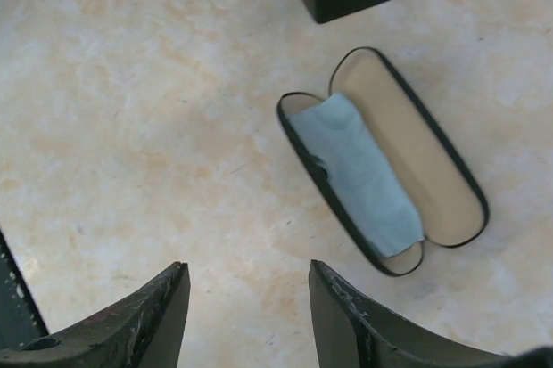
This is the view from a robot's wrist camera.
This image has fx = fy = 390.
Where does the light blue cloth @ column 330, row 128 sit, left or right, with respect to the gripper? Answer: right
If the hand keeps moving straight where it points, how far until the fingertips are level with the light blue cloth (centimeters)? Number only. Answer: 17.2
